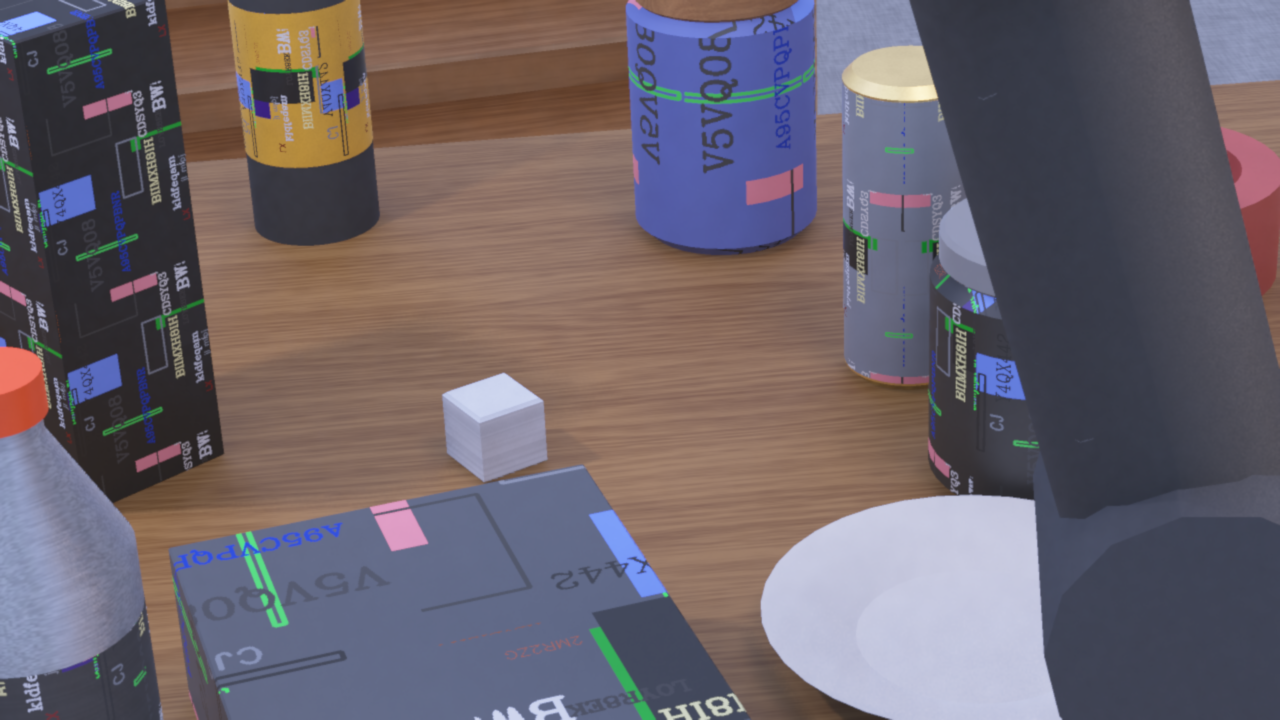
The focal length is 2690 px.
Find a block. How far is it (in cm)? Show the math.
Pixel: (495, 427)
Edge pixels: (446, 443), (543, 411)
Span in pixels = sqrt((543 - 446)**2 + (443 - 411)**2) = 102 px
Physical span ~ 4.2 cm
Distance = focal length * physical span / span in pixels = 2690 * 4.2 / 102 = 110.8 cm
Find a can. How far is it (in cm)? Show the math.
Pixel: (892, 212)
Edge pixels: (902, 46), (905, 389)
Span in pixels = sqrt((905 - 902)**2 + (389 - 46)**2) = 343 px
Physical span ~ 14.0 cm
Distance = focal length * physical span / span in pixels = 2690 * 14.0 / 343 = 109.8 cm
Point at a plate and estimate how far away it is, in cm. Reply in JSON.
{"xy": [918, 610], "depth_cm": 95.5}
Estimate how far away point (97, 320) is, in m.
1.02
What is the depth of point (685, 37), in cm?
118.1
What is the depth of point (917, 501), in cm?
99.8
